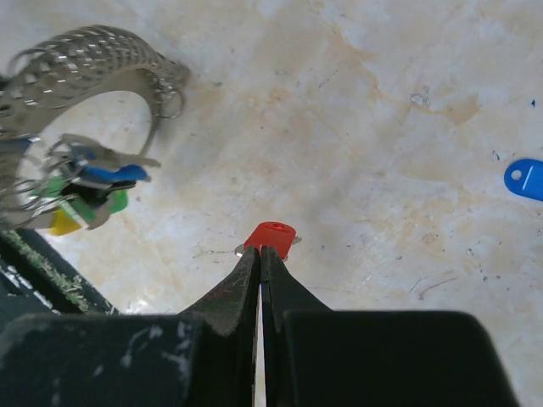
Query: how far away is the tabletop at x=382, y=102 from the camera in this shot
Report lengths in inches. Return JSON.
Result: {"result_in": 8.0}
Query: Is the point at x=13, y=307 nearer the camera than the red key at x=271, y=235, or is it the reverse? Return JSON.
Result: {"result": "red key at x=271, y=235"}
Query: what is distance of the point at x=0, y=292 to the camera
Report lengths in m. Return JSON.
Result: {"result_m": 0.282}
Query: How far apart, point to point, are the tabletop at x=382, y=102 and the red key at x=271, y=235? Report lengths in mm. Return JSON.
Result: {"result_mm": 108}
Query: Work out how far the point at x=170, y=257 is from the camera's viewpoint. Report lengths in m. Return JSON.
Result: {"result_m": 0.249}
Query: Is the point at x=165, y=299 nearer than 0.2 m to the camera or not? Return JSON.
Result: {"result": false}
